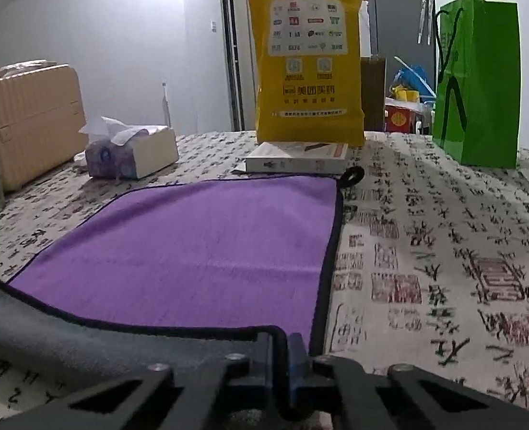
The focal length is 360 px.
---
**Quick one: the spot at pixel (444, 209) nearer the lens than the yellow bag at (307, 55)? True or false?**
True

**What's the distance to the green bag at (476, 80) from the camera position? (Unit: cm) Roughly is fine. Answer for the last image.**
Looks like 42 centimetres.

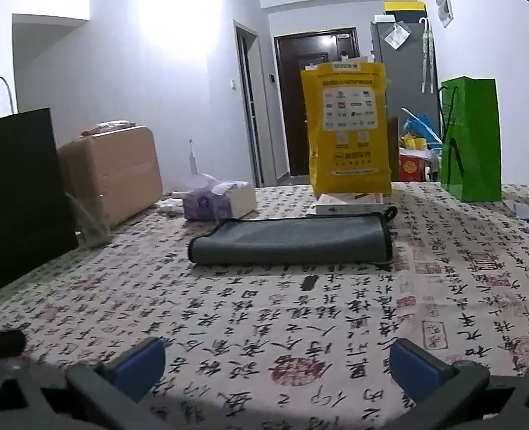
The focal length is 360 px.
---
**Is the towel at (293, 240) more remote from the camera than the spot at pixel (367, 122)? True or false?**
False

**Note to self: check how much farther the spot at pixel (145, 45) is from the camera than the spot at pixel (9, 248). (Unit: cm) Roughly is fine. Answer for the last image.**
By about 246 centimetres.

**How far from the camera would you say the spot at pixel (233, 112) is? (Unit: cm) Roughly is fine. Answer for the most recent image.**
About 356 centimetres.

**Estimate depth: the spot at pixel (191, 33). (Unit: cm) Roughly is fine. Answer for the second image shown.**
Somewhere near 291 centimetres.

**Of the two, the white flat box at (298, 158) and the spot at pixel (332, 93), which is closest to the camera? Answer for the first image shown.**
The white flat box at (298, 158) is nearer.

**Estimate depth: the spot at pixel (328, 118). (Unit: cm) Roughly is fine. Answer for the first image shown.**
The camera is 55 centimetres from the spot at pixel (328, 118).

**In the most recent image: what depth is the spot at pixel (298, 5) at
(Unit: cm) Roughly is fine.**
Somewhere near 442 centimetres.

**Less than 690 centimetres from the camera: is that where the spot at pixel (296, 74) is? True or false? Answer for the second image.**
True

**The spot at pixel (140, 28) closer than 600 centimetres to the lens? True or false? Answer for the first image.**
True

